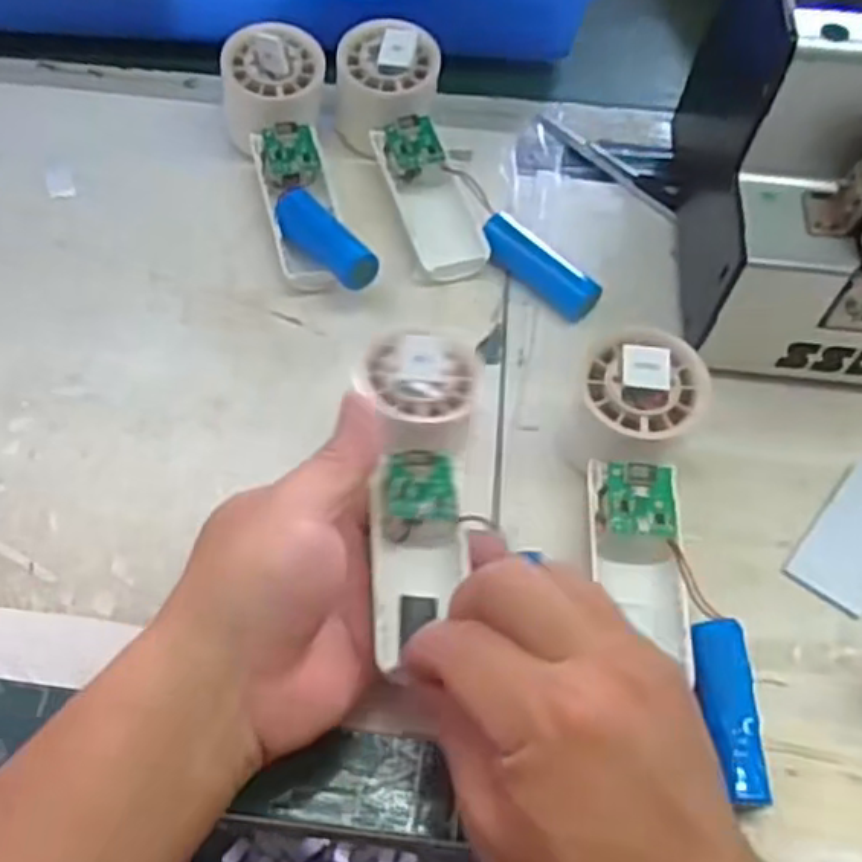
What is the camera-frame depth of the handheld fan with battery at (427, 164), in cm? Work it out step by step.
Edges: (368, 20), (571, 321)
Actual size across the line of sight ≈ 20.2 cm
Apparent size = √((571 - 368)² + (321 - 20)²) = 363 px
Focal length ≈ 910 px
Depth = focal length · actual size / apparent size = 910 · 20.2 / 363 = 50.6 cm
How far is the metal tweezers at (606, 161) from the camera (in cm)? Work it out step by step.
Edges: (540, 116), (675, 209)
Actual size across the line of sight ≈ 9.8 cm
Apparent size = √((675 - 540)² + (209 - 116)²) = 164 px
Depth = focal length · actual size / apparent size = 910 · 9.8 / 164 = 54.4 cm
